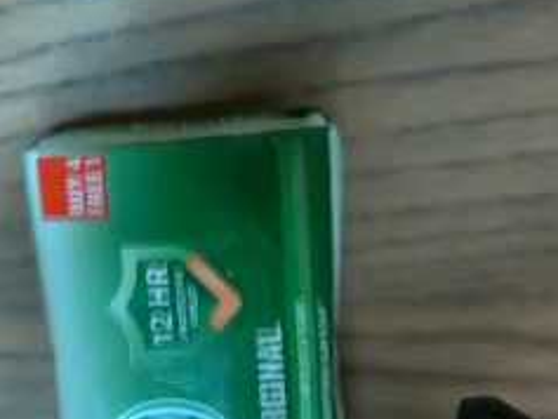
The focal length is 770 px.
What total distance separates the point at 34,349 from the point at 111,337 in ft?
0.128

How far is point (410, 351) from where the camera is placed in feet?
0.558

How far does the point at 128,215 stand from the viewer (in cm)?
12.8

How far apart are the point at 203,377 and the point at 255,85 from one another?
58 millimetres

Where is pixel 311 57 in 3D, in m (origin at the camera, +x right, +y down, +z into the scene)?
(0.006, -0.030, 0.153)

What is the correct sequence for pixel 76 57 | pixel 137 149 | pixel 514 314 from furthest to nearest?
pixel 514 314, pixel 76 57, pixel 137 149

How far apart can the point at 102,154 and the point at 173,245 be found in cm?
2.0

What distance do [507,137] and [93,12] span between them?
3.38 inches

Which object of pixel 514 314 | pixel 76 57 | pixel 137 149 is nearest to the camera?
pixel 137 149

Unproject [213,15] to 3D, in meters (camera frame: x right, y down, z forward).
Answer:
(-0.013, -0.038, 0.149)

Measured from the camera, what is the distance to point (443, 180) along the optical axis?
161 mm

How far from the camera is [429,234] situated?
0.538 ft

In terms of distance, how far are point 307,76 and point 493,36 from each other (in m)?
0.036

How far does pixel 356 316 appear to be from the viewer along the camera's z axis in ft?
0.548

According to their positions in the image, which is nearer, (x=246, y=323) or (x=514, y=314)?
(x=246, y=323)

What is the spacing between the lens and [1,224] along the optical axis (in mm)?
155

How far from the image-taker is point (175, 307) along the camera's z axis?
0.434ft

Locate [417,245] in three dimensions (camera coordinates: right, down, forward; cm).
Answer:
(2.7, 0.7, 16.4)

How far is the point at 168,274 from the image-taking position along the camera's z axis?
0.131 metres

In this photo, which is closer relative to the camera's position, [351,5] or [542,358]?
[351,5]

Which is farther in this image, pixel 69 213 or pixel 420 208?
pixel 420 208

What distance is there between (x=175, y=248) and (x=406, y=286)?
2.25 inches

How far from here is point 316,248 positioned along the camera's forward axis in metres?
0.135
